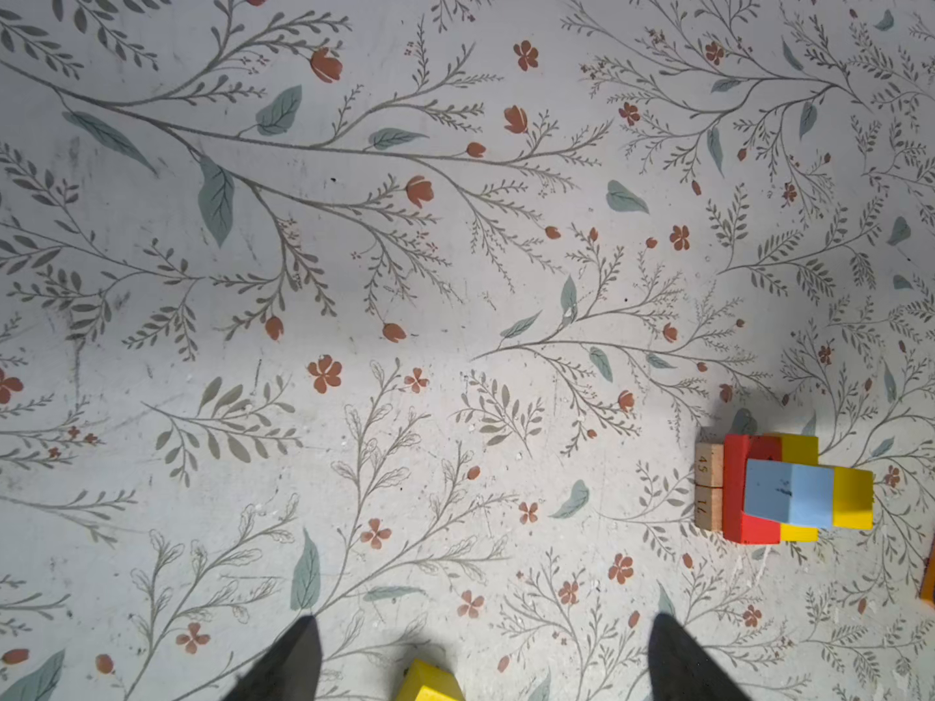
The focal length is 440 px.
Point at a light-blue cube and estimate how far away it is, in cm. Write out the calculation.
Pixel: (788, 491)
Opposite edges: (786, 523), (792, 464)
Size in the image = √((792 - 786)² + (523 - 464)²) = 59 px
Real size ≈ 2.9 cm
Distance = focal length × real size / size in the image = 440 × 2.9 / 59 = 21.6 cm
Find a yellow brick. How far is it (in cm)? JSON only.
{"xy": [853, 480], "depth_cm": 24.2}
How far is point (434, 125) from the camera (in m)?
0.245
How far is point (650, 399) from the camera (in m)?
0.276
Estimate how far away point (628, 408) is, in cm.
27.0
